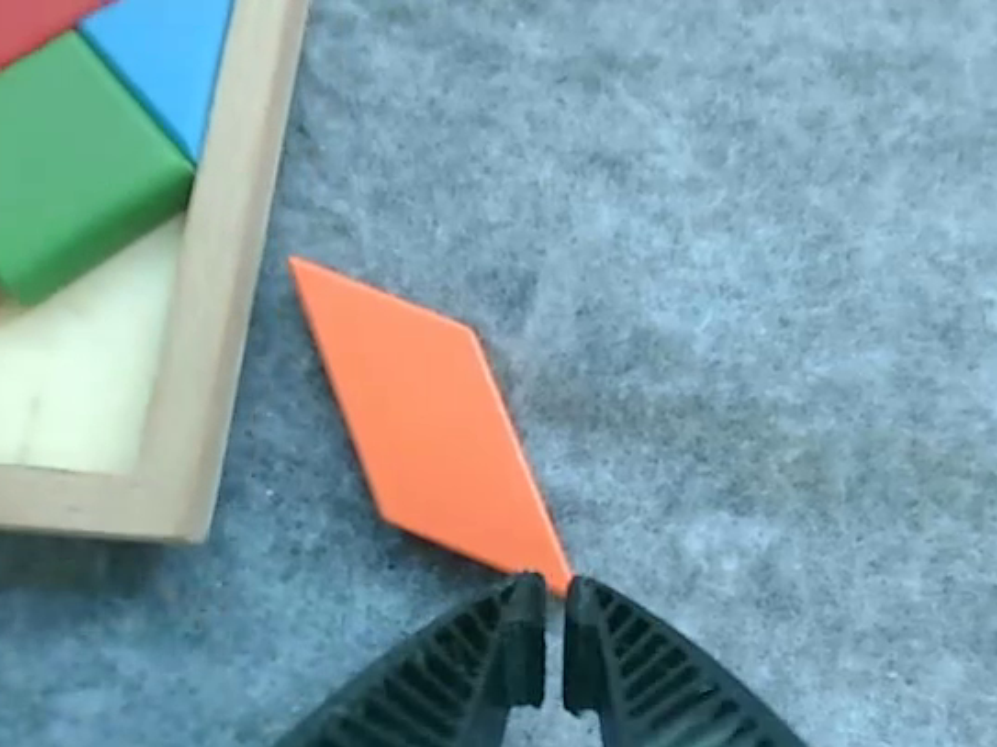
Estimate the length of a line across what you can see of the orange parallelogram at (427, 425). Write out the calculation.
True size ≈ 2.5 cm
Endpoints: (357, 454), (502, 396)
Size in pixels = √((502 - 357)² + (454 - 396)²) = 156 px
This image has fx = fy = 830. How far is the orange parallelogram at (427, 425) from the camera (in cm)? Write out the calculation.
Distance from the camera = focal length · true size / size in pixels = 830 · 2.5 / 156 = 13.3 cm
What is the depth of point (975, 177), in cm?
16.6
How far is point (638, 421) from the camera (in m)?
0.15
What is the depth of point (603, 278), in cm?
15.3
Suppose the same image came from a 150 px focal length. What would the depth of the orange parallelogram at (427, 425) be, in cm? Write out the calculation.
Distance from the camera = focal length · true size / size in pixels = 150 · 2.5 / 156 = 2.4 cm
